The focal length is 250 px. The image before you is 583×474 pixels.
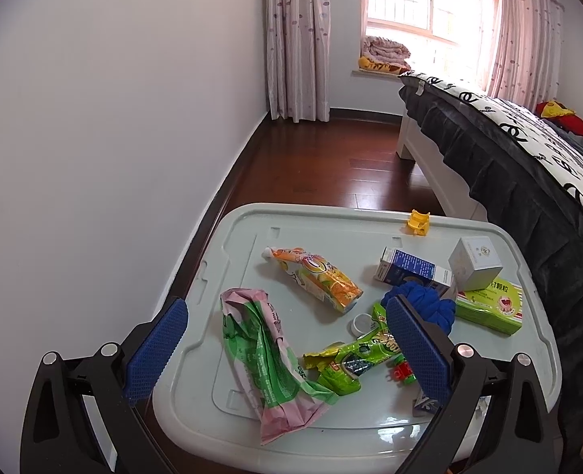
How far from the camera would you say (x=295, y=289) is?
0.359 meters

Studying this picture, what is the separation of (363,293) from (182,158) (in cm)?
65.3

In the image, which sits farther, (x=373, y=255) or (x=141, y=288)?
(x=141, y=288)

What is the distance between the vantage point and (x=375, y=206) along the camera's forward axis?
3.568 feet

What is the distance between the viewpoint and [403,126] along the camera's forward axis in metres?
1.296

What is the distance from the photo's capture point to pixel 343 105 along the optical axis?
5.995 ft

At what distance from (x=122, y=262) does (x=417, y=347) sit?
57.5 centimetres

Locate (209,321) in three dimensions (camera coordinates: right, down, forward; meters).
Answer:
(-0.113, 0.118, 0.319)

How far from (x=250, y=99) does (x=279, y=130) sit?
1.458 feet

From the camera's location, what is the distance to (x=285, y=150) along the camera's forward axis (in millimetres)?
1479

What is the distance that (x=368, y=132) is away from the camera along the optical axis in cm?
171.1

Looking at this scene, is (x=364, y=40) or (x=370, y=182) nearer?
(x=370, y=182)

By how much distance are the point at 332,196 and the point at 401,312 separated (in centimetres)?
108.2

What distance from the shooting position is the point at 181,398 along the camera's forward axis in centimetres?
23.5

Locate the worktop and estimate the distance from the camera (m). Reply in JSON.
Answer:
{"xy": [326, 227], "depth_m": 0.450}

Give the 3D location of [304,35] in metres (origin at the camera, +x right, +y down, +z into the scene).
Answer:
(0.098, -1.429, 1.331)

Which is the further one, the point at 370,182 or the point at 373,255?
the point at 370,182

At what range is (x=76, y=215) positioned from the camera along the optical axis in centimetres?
31.7
